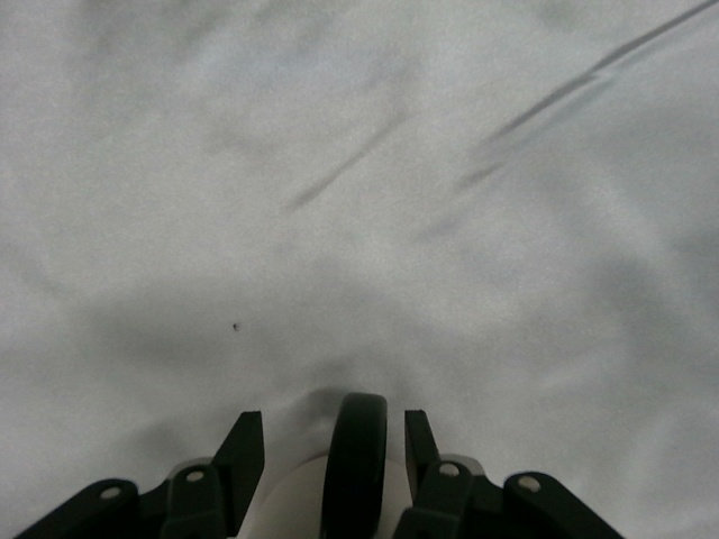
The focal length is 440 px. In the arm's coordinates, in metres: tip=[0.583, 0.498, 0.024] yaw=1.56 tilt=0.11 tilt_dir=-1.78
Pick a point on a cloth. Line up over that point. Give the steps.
Cloth: pixel (275, 208)
Spot straight below the gripper: (333, 429)
Gap right in the picture ≈ -0.026 m
Gap up in the picture ≈ 0.085 m
Picture right, in the arm's axes = (cos(yaw), sin(yaw)) = (cos(1.56), sin(1.56)) = (0.011, 1.000)
Picture up, in the arm's axes = (-sin(yaw), cos(yaw)) = (-1.000, 0.011)
Move = gap right * picture right + gap up * picture up = -0.026 * (0.011, 1.000) + 0.085 * (-1.000, 0.011) = (-0.085, -0.025) m
Target = tip + move = (0.583, 0.498) + (-0.085, -0.025) = (0.498, 0.473) m
Distance to move = sqrt((-0.085)^2 + (-0.025)^2) = 0.089 m
Lined up before the move (within 0.02 m)? 0.089 >= 0.02, so no
